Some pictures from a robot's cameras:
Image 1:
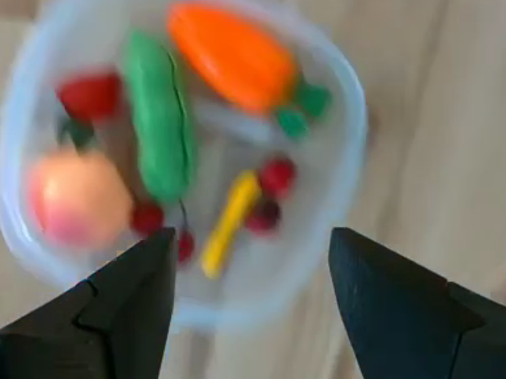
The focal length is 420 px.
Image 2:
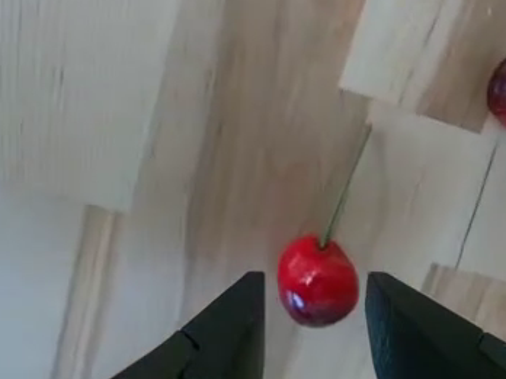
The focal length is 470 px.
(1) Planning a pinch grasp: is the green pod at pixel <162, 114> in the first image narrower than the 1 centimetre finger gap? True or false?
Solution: false
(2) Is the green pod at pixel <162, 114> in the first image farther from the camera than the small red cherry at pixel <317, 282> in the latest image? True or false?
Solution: true
